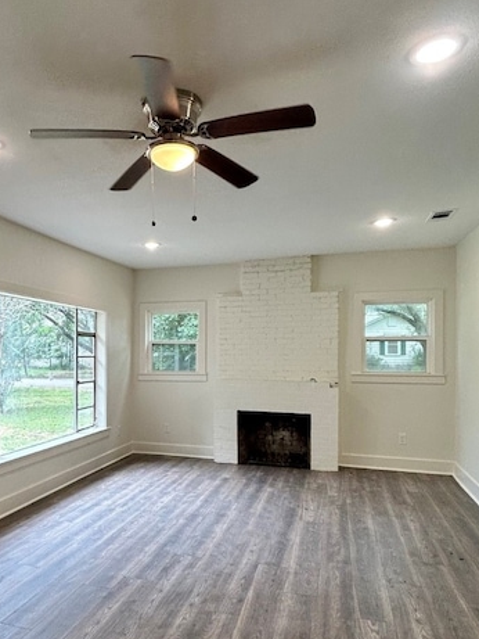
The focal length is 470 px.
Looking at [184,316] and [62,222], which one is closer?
[62,222]

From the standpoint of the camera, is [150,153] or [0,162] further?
[0,162]

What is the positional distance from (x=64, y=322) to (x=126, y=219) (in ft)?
5.50

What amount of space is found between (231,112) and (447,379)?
4.63 metres

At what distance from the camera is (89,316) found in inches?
225

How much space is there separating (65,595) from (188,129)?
261 centimetres

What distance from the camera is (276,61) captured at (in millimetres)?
2109

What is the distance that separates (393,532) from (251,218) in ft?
9.50

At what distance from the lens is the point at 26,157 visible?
284 cm

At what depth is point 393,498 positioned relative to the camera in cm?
483

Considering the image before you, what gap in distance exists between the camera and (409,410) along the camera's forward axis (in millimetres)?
6043

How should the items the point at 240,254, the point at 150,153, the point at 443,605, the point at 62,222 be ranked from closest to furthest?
the point at 150,153
the point at 443,605
the point at 62,222
the point at 240,254

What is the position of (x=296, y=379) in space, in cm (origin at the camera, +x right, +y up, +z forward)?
(68, -80, 620)

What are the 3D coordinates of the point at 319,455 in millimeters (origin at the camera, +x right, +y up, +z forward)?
(936, -1715, 5916)

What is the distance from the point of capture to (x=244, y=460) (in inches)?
244

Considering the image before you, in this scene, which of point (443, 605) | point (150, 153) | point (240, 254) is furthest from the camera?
point (240, 254)

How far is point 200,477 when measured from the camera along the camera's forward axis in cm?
536

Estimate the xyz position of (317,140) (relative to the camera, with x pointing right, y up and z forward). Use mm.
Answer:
(407, 990, 2877)

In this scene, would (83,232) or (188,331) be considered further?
(188,331)

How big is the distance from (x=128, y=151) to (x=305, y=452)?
14.8 feet

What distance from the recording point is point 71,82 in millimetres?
2106

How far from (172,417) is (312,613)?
167 inches

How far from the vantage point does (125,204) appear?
380 centimetres
